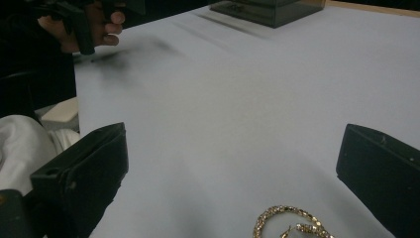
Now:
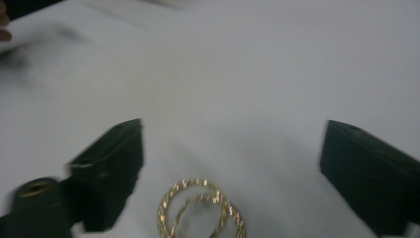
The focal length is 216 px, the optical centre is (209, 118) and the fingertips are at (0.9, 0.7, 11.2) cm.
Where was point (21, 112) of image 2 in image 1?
[119, 106]
